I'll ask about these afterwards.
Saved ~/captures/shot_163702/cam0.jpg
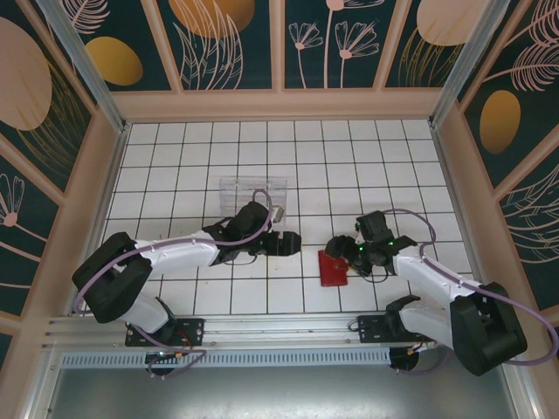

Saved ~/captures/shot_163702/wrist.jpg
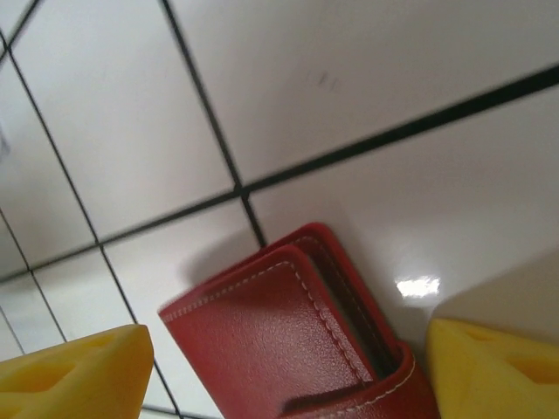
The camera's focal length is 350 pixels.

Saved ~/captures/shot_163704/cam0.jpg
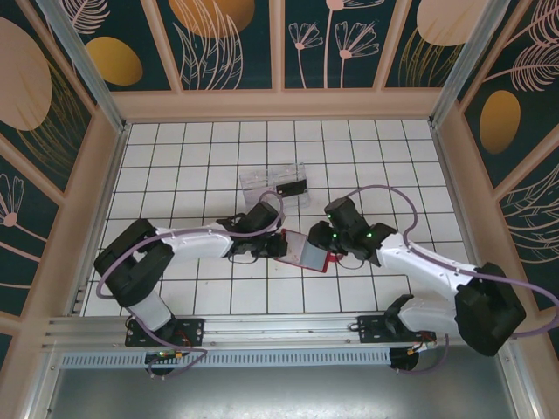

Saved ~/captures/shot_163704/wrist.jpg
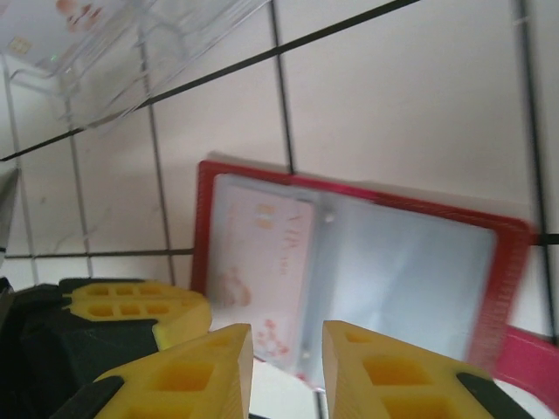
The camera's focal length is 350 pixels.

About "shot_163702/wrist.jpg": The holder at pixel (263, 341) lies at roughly 10.0 cm from the camera.
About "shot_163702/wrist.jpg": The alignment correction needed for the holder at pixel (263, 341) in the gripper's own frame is 0.7 cm to the left and 0.6 cm down.
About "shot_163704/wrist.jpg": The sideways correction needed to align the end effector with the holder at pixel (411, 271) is 5.3 cm to the right.
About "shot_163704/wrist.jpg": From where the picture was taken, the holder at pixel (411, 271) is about 14.5 cm away.
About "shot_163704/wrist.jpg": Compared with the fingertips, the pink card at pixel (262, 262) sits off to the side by 1.1 cm to the left.
